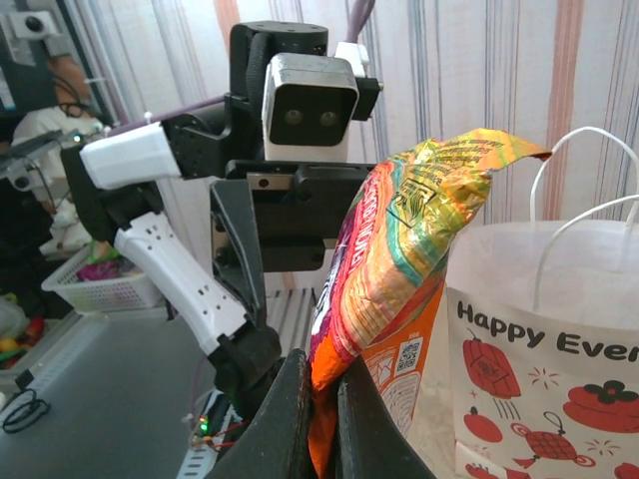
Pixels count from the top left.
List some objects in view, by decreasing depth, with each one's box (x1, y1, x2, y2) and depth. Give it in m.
1. white plastic basket: [42, 246, 162, 313]; 0.842 m
2. striped curtain: [67, 0, 639, 263]; 0.629 m
3. white gift bag: [446, 164, 639, 479]; 0.279 m

